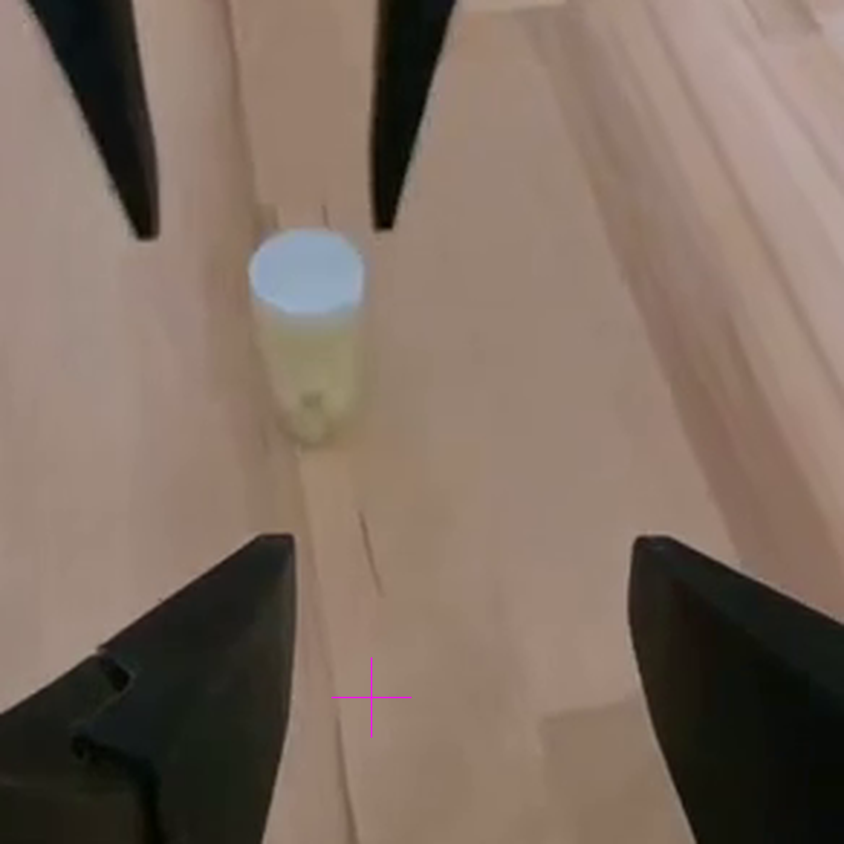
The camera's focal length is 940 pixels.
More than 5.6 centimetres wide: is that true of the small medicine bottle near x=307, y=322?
no
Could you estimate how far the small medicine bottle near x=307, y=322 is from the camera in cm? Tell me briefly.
Depth: 22 centimetres.
